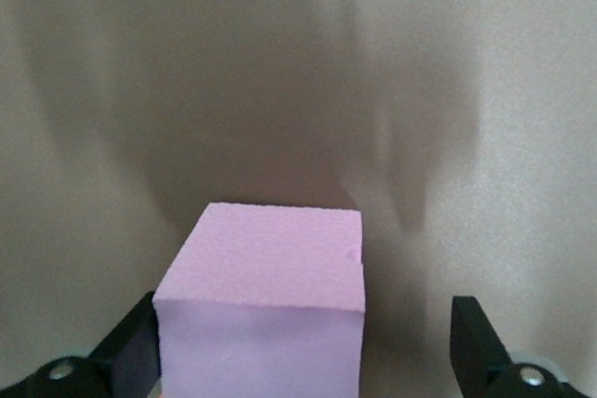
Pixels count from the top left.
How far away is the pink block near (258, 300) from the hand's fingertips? 0.044 metres.
